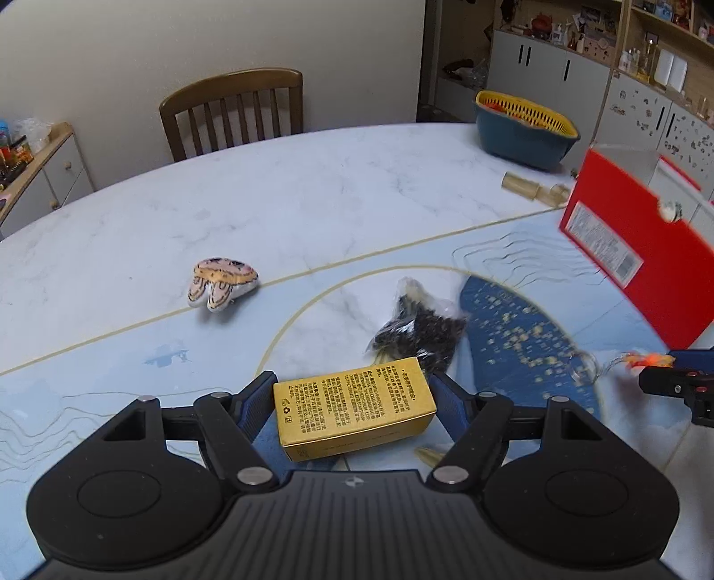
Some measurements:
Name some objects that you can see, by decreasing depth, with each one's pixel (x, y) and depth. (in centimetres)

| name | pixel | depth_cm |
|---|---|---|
| clear plastic bag | [475, 79] | 213.2 |
| white cabinet | [526, 68] | 163.8 |
| white cabinet | [581, 88] | 135.3 |
| brown wooden chair | [203, 92] | 78.0 |
| blue plastic basket | [524, 131] | 37.0 |
| clear plastic bag | [424, 326] | 21.4 |

